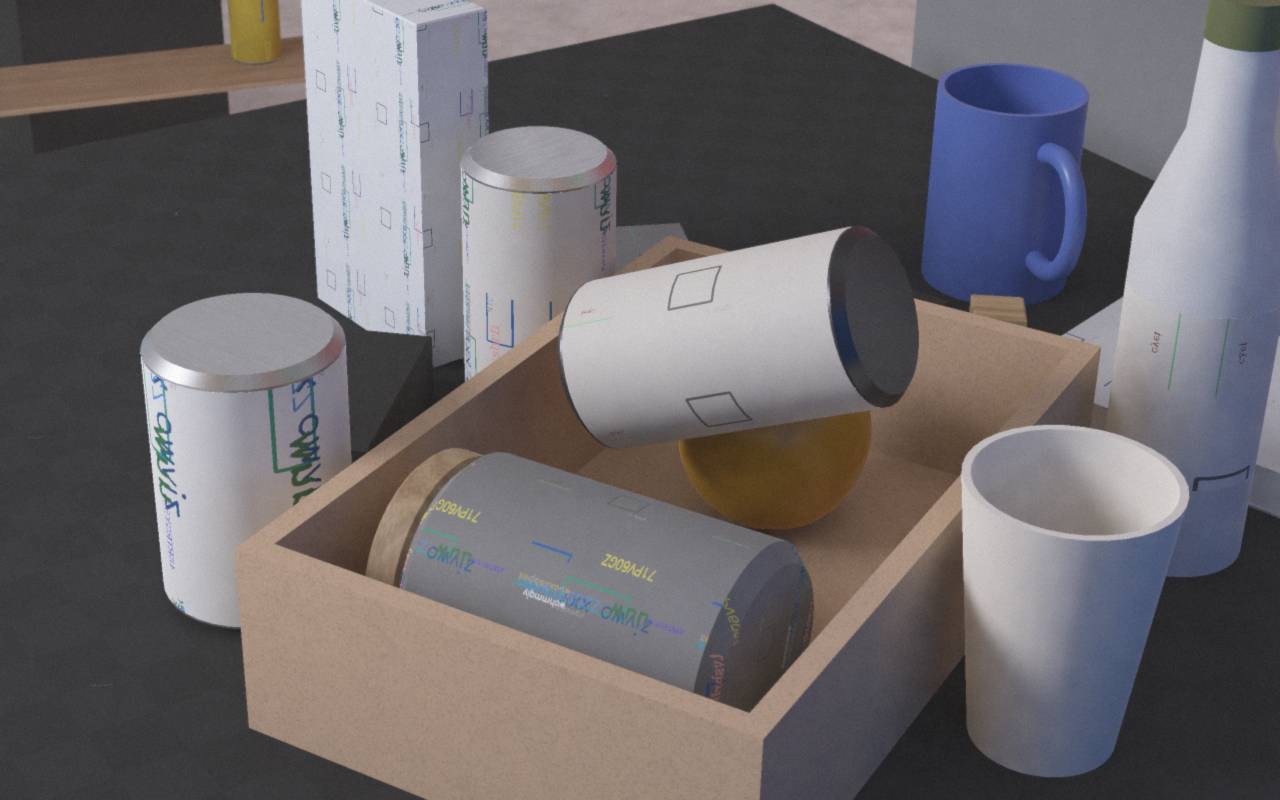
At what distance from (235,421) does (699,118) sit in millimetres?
575

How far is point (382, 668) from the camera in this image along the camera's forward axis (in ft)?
2.381

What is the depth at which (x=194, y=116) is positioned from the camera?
3.212m

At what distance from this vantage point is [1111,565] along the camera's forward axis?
706mm

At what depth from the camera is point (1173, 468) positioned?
0.740 m

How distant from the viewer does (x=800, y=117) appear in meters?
1.300

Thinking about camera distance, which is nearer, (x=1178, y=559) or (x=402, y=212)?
(x=1178, y=559)

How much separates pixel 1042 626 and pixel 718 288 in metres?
0.168

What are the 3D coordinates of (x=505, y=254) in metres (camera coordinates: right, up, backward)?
(-0.056, 0.061, -0.916)

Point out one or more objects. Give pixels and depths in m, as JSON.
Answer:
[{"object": "box", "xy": [394, 158], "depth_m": 0.977}]

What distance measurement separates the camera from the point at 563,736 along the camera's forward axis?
69.6 cm

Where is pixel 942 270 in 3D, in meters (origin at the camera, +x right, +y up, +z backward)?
(0.151, 0.064, -1.090)

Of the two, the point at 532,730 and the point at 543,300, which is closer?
the point at 532,730

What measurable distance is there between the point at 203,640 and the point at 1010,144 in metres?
0.457

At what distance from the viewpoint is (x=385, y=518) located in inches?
29.82

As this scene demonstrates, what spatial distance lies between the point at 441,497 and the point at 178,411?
10.5 centimetres

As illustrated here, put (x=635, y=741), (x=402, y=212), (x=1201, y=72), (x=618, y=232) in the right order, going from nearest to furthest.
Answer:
(x=635, y=741) < (x=1201, y=72) < (x=402, y=212) < (x=618, y=232)

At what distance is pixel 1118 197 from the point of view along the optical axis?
120.4cm
